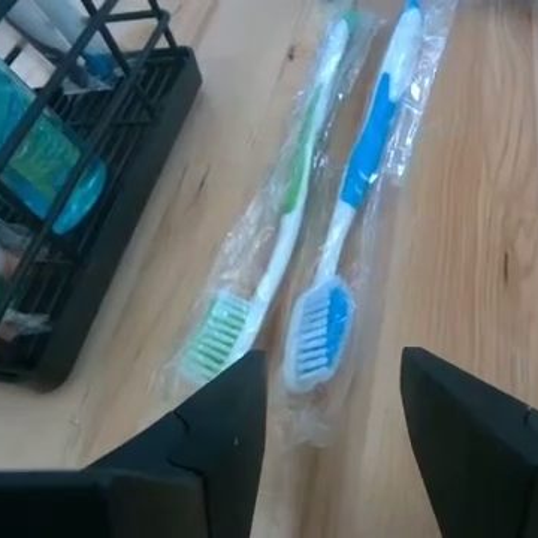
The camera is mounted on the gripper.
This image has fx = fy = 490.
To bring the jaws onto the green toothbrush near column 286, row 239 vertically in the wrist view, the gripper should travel 1.2 centimeters up.
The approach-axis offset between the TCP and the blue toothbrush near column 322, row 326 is 2.6 centimeters.
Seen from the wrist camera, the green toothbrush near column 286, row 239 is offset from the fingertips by 1.3 centimeters to the left.
